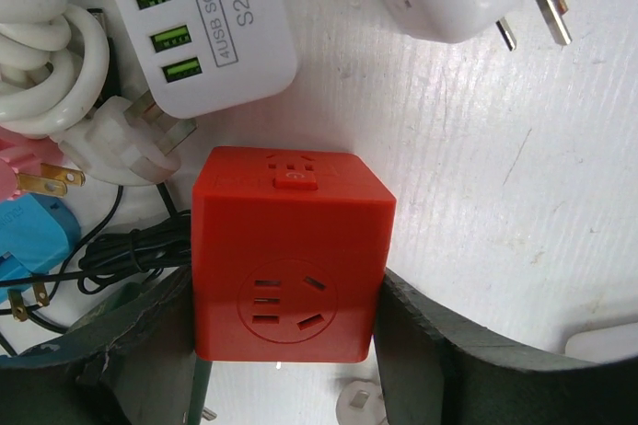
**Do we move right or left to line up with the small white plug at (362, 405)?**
right

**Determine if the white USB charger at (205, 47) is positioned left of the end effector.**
yes

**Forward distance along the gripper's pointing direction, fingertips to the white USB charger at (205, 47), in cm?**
about 4 cm

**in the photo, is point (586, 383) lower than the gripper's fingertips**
yes

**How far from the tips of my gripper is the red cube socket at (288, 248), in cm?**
about 4 cm

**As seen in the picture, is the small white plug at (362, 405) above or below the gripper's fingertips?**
below

